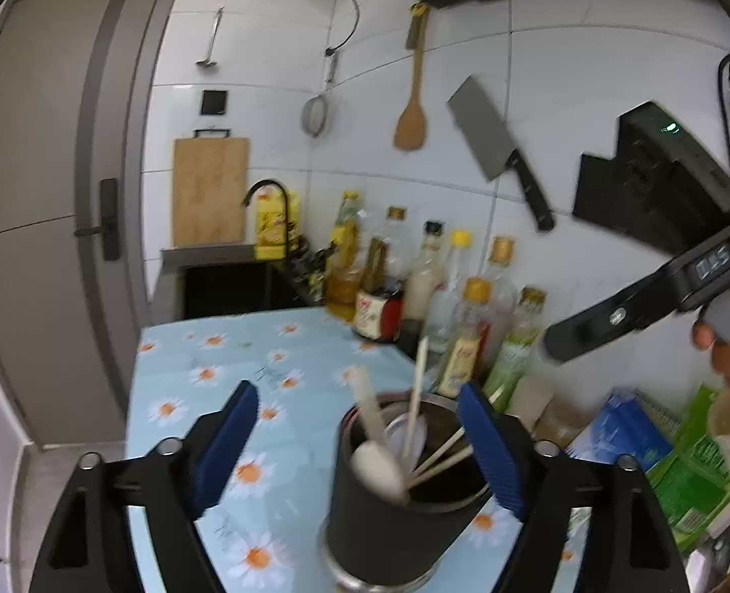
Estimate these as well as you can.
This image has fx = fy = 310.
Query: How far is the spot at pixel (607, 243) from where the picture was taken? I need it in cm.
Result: 29.2 cm.
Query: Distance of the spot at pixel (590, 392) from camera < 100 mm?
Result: No.
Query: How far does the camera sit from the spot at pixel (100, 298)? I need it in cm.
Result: 81.5 cm.
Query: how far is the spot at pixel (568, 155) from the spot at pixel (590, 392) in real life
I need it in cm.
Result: 31.3 cm.
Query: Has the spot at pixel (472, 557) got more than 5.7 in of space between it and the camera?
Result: Yes.
